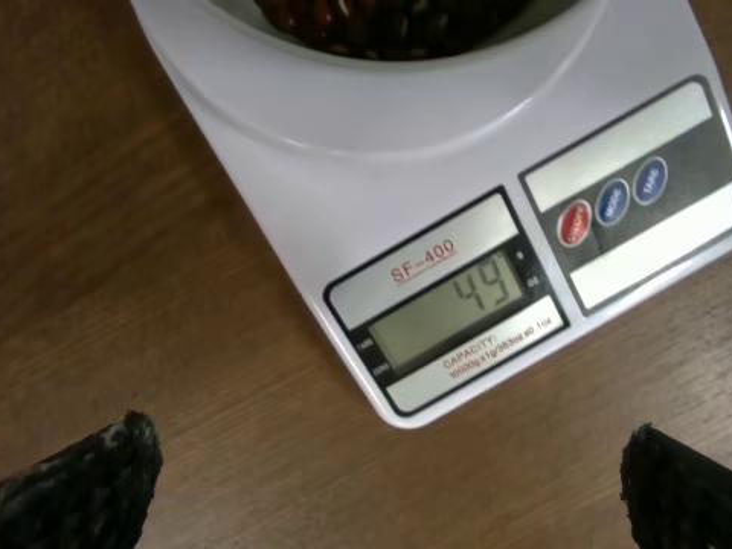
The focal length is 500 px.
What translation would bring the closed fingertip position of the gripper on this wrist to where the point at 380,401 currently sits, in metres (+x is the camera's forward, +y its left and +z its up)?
(0.076, 0.001, -0.010)

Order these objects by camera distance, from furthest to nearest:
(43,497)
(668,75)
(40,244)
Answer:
(40,244) → (668,75) → (43,497)

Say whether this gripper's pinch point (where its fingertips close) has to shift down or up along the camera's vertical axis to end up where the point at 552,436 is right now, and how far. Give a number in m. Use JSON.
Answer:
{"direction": "down", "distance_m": 0.030}

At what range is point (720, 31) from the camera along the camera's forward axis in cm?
17.1

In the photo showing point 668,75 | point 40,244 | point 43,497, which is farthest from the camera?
point 40,244

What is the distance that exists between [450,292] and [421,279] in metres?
0.011

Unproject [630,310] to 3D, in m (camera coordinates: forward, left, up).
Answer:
(0.183, -0.102, -0.014)

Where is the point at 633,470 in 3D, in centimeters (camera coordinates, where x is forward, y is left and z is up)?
(9.2, -5.2, -3.8)

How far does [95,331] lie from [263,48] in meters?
0.121

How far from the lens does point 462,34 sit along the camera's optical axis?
0.159m

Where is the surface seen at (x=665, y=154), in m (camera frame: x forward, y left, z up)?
(0.156, -0.099, 0.040)

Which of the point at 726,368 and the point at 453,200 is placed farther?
the point at 726,368

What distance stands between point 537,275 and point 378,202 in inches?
2.32

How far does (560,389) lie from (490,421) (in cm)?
3.0

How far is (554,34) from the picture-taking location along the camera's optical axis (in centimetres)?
14.0

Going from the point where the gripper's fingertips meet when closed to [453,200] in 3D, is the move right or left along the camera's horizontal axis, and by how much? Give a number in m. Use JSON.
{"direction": "right", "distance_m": 0.022}

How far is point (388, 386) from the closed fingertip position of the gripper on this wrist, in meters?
0.075

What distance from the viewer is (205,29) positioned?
138 mm

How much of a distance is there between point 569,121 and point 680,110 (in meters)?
0.038

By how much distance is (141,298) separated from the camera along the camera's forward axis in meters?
0.186

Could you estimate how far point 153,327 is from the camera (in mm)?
188

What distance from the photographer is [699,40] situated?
150 millimetres

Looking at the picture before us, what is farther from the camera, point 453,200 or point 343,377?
point 343,377

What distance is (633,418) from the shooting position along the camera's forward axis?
7.41 inches

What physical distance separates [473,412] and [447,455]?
20 millimetres

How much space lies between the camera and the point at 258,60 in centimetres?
13.9

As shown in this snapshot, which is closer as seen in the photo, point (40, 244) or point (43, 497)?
point (43, 497)
